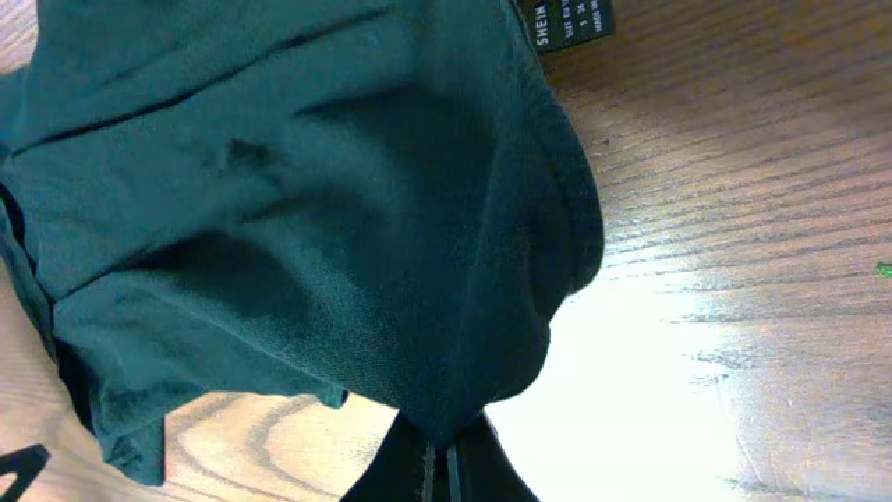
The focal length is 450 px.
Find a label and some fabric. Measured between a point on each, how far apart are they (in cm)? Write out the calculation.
Label: pixel (565, 23), depth ≈ 16.1 cm
Fabric: pixel (301, 216), depth ≈ 22.2 cm
Offset across the image ≈ 13.0 cm
Depth offset = 22.2 - 16.1 = 6.1 cm
Straight-line distance = √(offset across the image² + depth offset²) = √(13.0² + 6.1²) = 14.4 cm
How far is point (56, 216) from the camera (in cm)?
32.1
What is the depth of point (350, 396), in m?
0.25
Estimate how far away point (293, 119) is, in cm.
21.7
